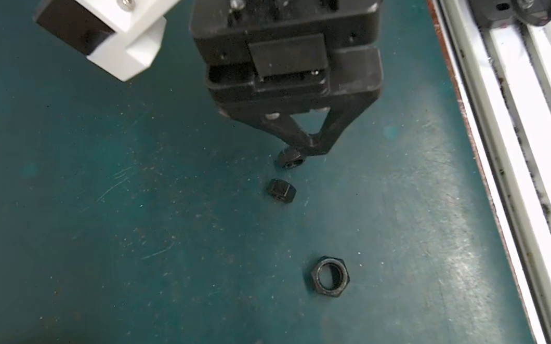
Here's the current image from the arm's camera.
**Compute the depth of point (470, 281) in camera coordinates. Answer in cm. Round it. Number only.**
22

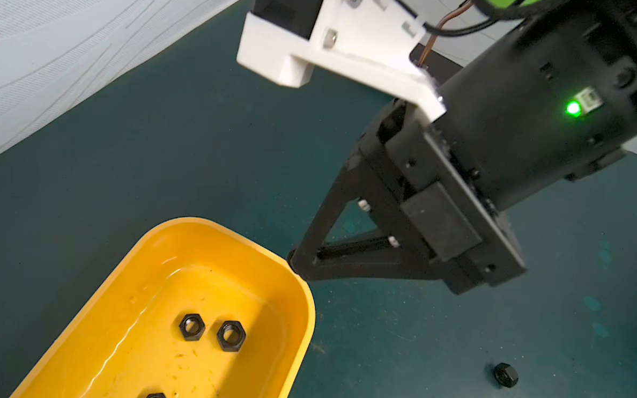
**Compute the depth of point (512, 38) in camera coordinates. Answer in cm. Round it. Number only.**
15

